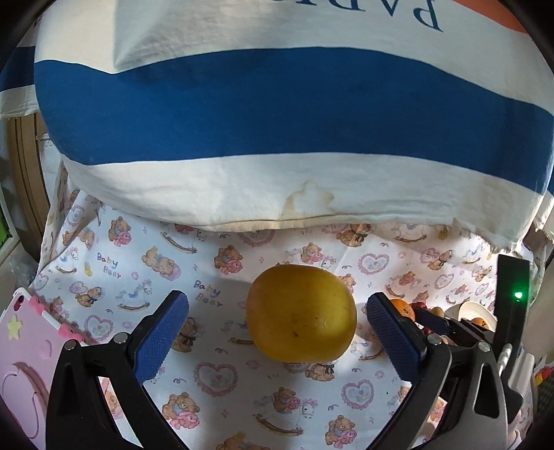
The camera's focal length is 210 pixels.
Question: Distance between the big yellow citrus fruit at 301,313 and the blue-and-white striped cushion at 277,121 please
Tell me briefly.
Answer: Roughly 11.2 centimetres.

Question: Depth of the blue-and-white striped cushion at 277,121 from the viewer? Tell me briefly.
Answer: I'd estimate 10.0 centimetres.

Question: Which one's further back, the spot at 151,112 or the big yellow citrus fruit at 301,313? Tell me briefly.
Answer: My answer is the big yellow citrus fruit at 301,313.

